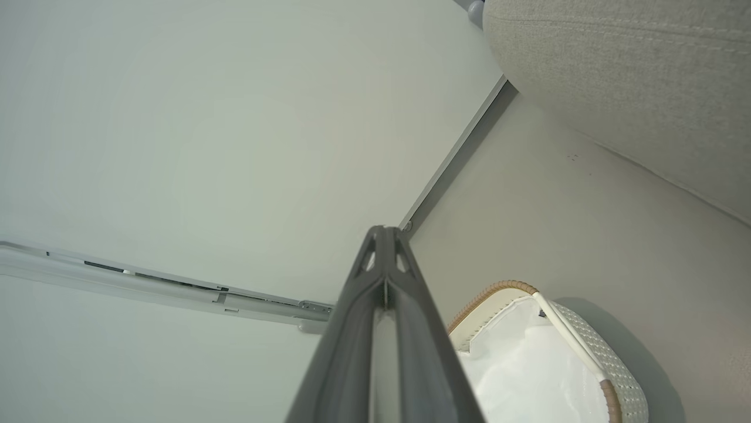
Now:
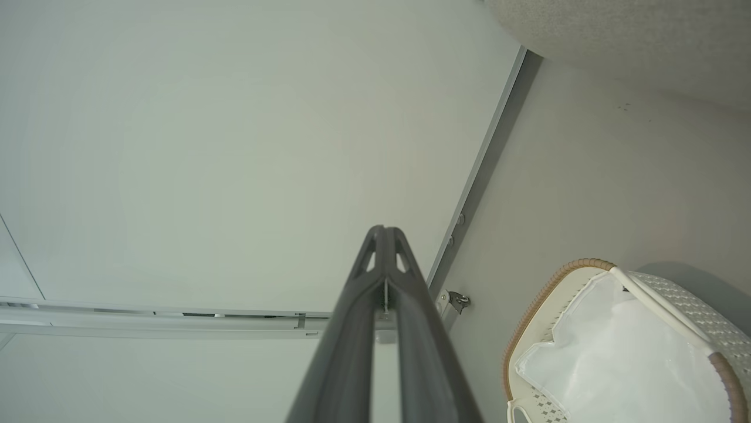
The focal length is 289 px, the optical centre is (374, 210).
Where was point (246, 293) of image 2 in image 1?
[168, 256]
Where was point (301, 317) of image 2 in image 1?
[223, 292]
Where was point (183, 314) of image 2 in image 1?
[84, 262]
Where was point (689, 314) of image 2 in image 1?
[589, 344]
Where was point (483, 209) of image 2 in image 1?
[430, 221]
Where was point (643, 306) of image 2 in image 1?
[552, 332]
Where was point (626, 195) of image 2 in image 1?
[556, 234]
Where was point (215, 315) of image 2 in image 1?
[123, 270]
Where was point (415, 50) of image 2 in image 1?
[405, 53]
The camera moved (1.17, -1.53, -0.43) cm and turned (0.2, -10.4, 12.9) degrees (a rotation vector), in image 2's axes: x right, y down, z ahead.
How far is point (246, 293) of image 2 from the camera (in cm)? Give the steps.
In image 1: (168, 256)
Lens distortion: small
Without the rotation = (168, 256) rotated by (-0.2, 10.4, -12.9) degrees = (252, 287)
Shift in x = 252 − 246 = 6 px, too small to triangulate
Estimated depth ≈ 87.7 cm
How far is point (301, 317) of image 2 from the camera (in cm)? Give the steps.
In image 1: (223, 292)
Lens distortion: small
Without the rotation = (223, 292) rotated by (-0.2, 10.4, -12.9) degrees = (304, 312)
Shift in y = 312 − 317 = -5 px, too small to triangulate
Estimated depth ≈ 95.8 cm
